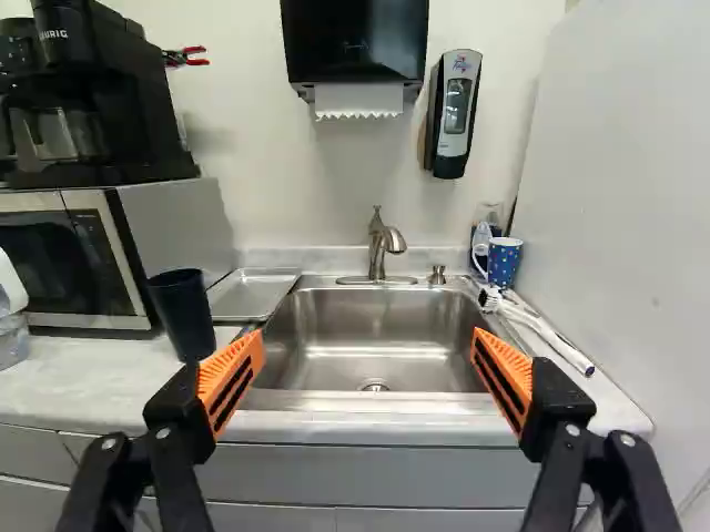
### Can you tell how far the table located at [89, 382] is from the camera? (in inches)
19.3 in

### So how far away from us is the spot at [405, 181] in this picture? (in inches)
33.1 in

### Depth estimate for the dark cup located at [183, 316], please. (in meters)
0.481 m

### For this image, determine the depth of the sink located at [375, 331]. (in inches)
33.5 in

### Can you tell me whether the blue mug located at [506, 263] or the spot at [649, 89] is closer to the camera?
the spot at [649, 89]

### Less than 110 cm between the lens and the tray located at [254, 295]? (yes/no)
yes

